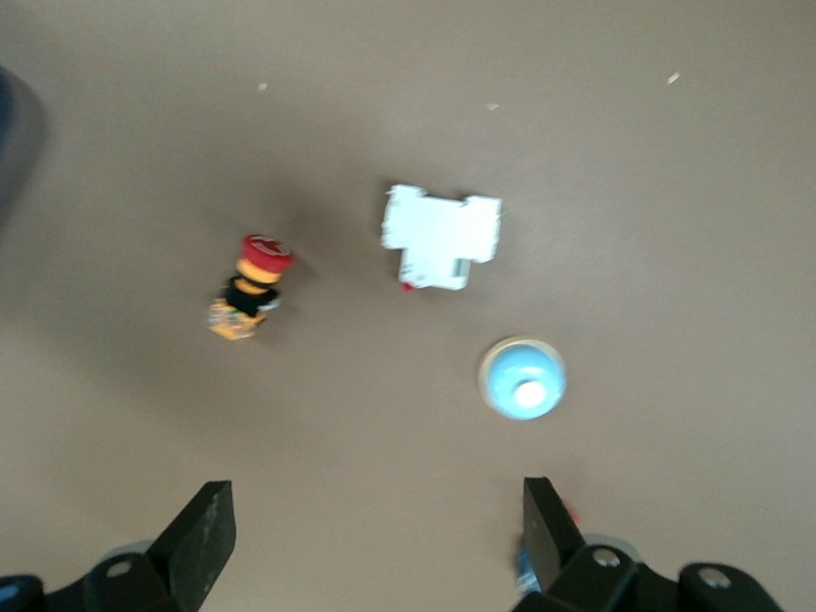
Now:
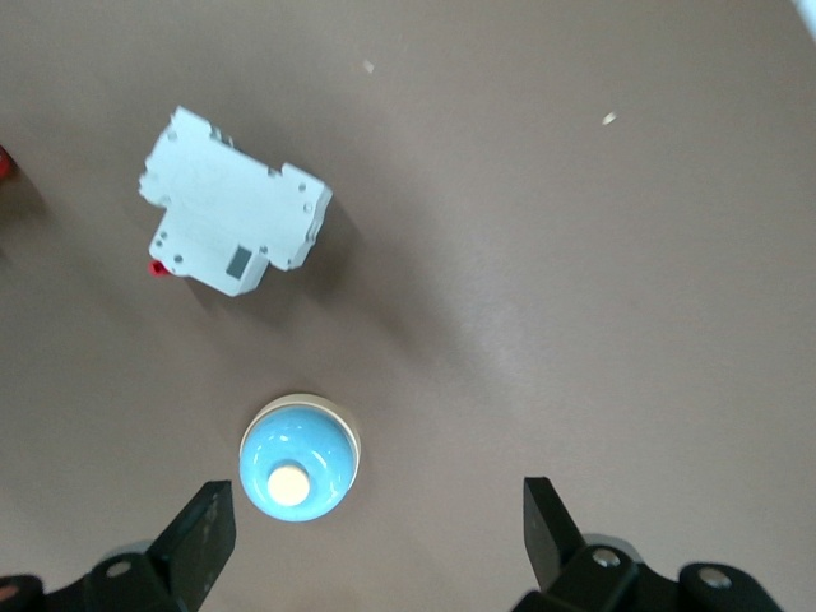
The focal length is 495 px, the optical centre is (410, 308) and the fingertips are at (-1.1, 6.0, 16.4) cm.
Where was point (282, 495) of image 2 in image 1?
[526, 402]
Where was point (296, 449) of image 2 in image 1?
[523, 372]
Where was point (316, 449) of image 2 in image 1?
[535, 369]
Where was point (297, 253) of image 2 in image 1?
[492, 249]
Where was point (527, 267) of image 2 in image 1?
[639, 204]
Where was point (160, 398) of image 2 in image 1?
[419, 367]
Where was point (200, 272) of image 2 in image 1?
[436, 281]
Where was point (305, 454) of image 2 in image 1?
[530, 374]
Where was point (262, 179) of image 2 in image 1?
[457, 210]
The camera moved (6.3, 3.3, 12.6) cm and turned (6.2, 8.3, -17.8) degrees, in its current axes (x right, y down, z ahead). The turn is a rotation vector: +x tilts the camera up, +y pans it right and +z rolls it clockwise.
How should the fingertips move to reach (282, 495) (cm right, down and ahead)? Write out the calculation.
Match in image 1: (526, 402)
Lens distortion: small
Corrected for the turn = (526, 402) rotated by (-6.2, -8.3, 17.8) degrees = (413, 476)
Shift in x = 413 - 282 = 131 px
Pixels from centre = 413 - 410 = 3 px
Depth = (focal length · move right - pixels from centre · move ahead) / shift = (495 · 6.3 - 3 · 12.6) / 131 = (3118.5 - 37.8) / 131 = 3080.7 / 131 = 23.5 cm
Right of the camera = (x - centre x) · depth / focal length = (282 - 410) · 23.5 / 495 = -6.1 cm
Down from the camera = (y - centre y) · depth / focal length = (495 - 308) · 23.5 / 495 = 8.9 cm
Offset = (right, down, depth) - fingertips = (-6.1, 8.9, 23.5) - (-1.1, 6.0, 16.4) = (-5.0, 2.9, 7.1) cm
Would closing now pinch that exact spot? no
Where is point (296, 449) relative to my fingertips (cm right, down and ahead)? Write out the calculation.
Match in image 1: (523, 372)
Lens distortion: small
Corrected for the turn = (523, 372) rotated by (-6.2, -8.3, 17.8) degrees = (419, 446)
Shift in x = 419 - 296 = 123 px
Pixels from centre = 419 - 410 = 9 px
Depth = (focal length · move right - pixels from centre · move ahead) / shift = (495 · 6.3 - 9 · 12.6) / 123 = (3118.5 - 113.4) / 123 = 3005.1 / 123 = 24.4 cm
Right of the camera = (x - centre x) · depth / focal length = (296 - 410) · 24.4 / 495 = -5.6 cm
Down from the camera = (y - centre y) · depth / focal length = (449 - 308) · 24.4 / 495 = 7.0 cm
Offset = (right, down, depth) - fingertips = (-5.6, 7.0, 24.4) - (-1.1, 6.0, 16.4) = (-4.5, 1.0, 8.0) cm
Would closing now pinch that exact spot? no
